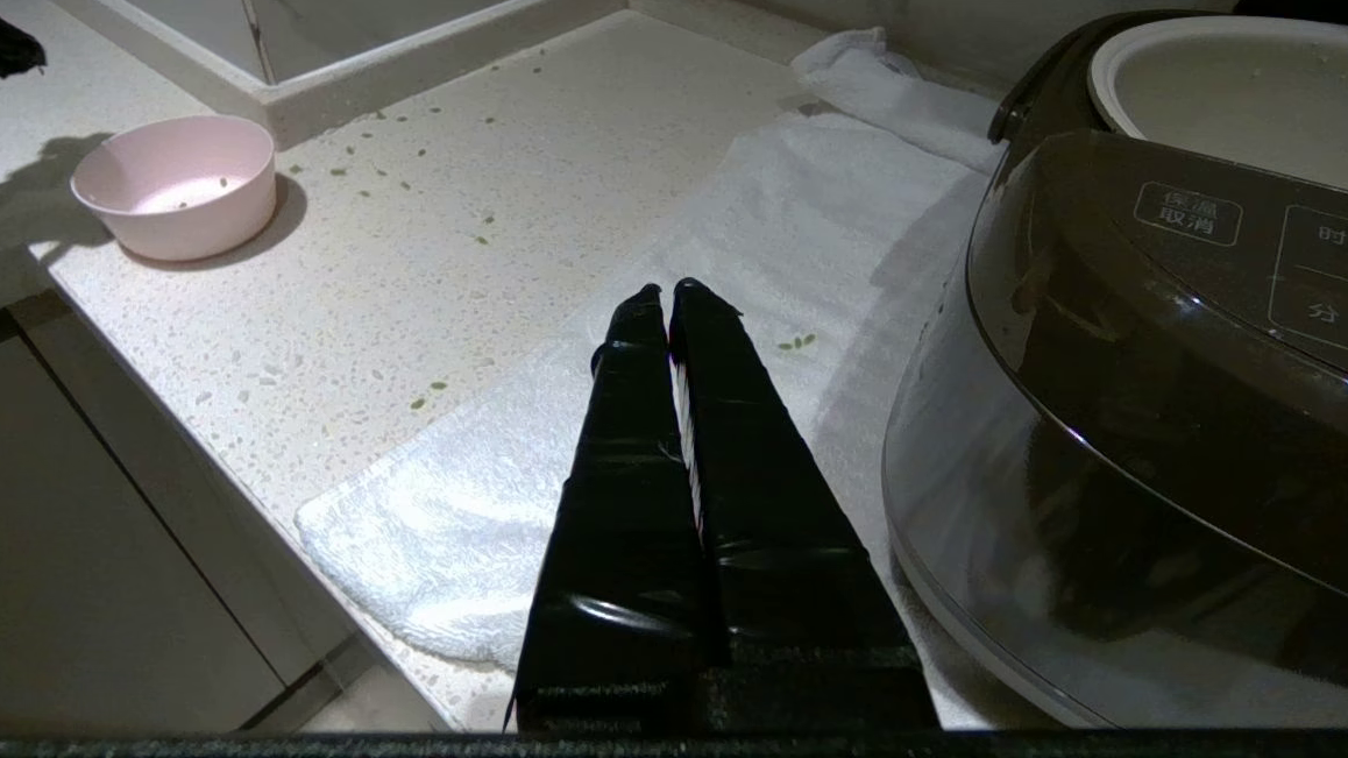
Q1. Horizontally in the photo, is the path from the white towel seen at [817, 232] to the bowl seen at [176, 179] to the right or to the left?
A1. left

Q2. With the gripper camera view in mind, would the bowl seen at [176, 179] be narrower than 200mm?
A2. yes

